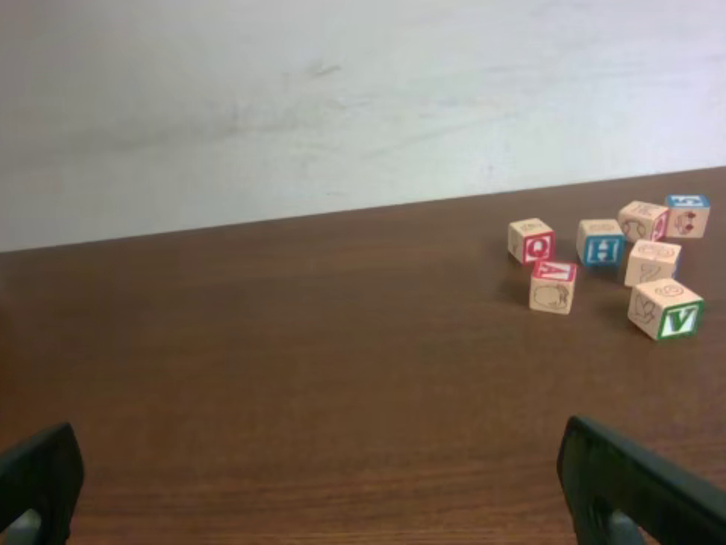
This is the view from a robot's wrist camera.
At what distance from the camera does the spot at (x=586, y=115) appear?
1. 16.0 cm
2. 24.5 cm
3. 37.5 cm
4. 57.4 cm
4. 57.4 cm

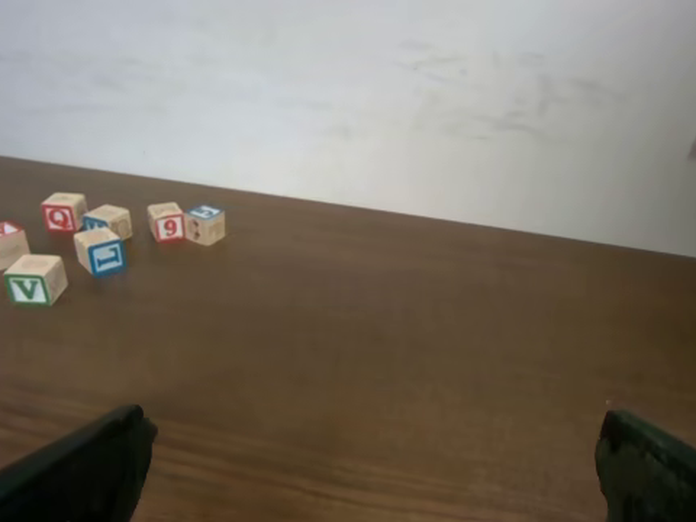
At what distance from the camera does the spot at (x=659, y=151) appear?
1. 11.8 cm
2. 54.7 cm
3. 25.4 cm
2. 54.7 cm

